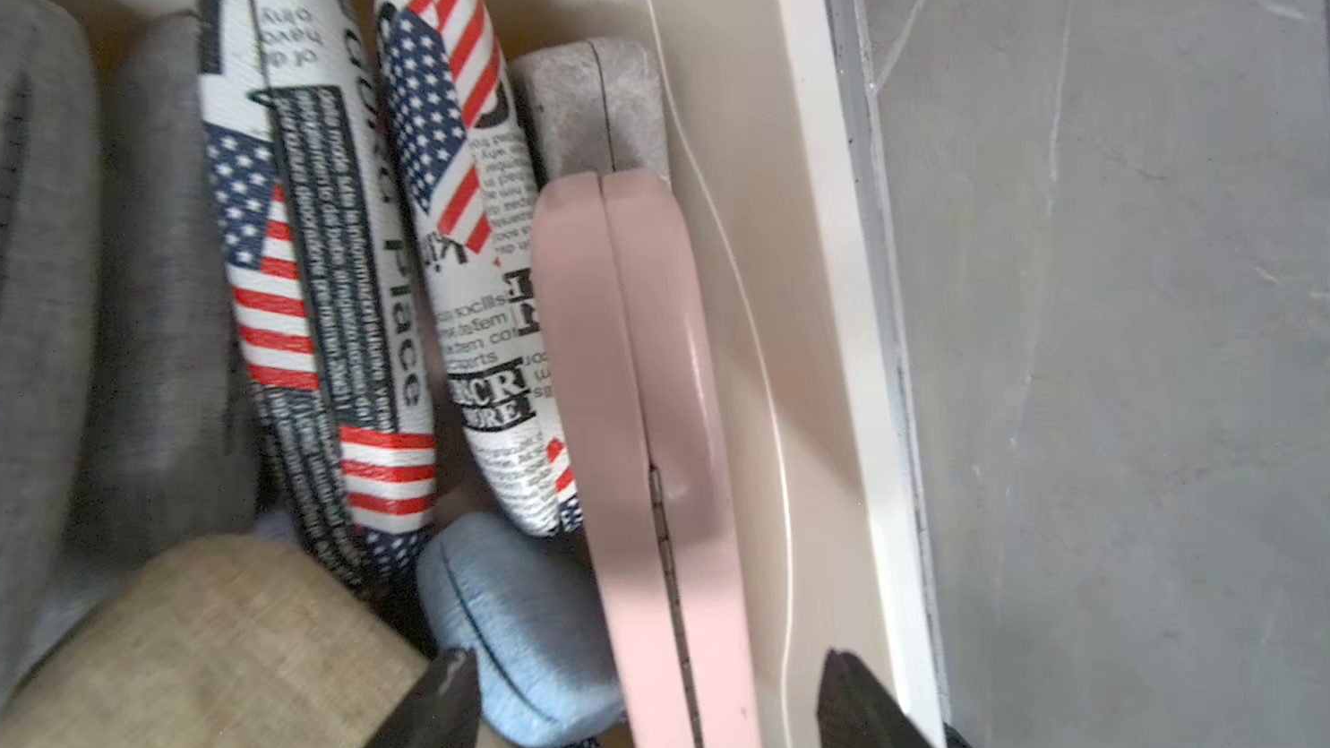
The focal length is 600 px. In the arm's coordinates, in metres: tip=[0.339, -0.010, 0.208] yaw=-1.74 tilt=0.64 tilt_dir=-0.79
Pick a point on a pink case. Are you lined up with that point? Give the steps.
Pink case: pixel (660, 494)
Spot straight below the gripper: (607, 611)
Error right in the image ≈ 0.009 m
Error up in the image ≈ 0.022 m
Image right, in the arm's axes = (cos(yaw), sin(yaw)) = (cos(-1.74), sin(-1.74)) = (-0.168, -0.986)
Image up, in the arm's axes = (-sin(yaw), cos(yaw)) = (0.986, -0.168)
Move = error right × image right + error up × image up = 0.009 × (-0.168, -0.986) + 0.022 × (0.986, -0.168) = (0.020, -0.013) m
Goal = tip + move = (0.339, -0.010) + (0.020, -0.013) = (0.359, -0.023) m
Distance to move = √(0.020² + (-0.013)²) = 0.024 m
Lined up (within 0.02 m)? 0.024 ≥ 0.02, so no
